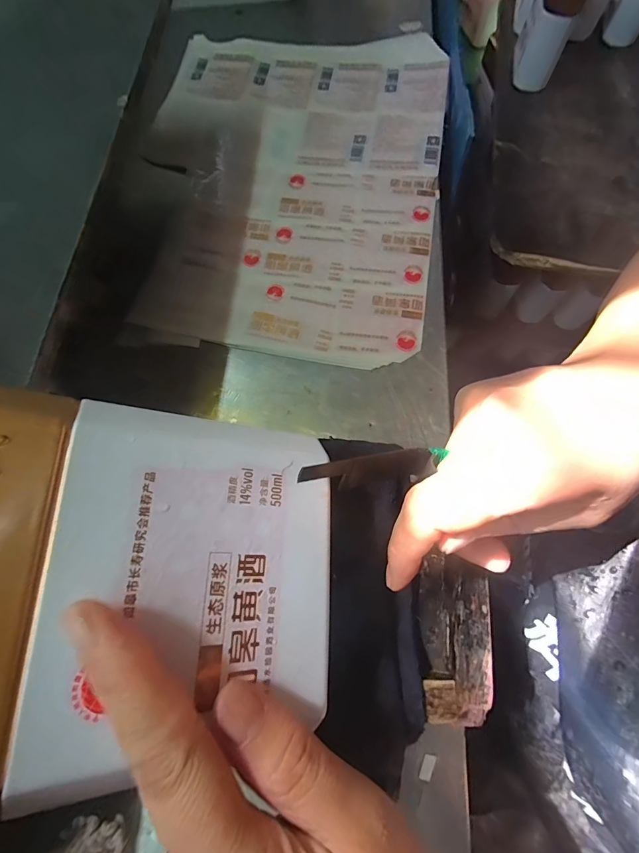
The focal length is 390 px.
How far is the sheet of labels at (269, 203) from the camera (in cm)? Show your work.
Edge pixels: (288, 44), (288, 357)
Actual size ≈ 31.2 cm
Apparent size = 357 - 44 = 313 px
Depth = focal length × actual size / apparent size = 390 × 31.2 / 313 = 38.9 cm
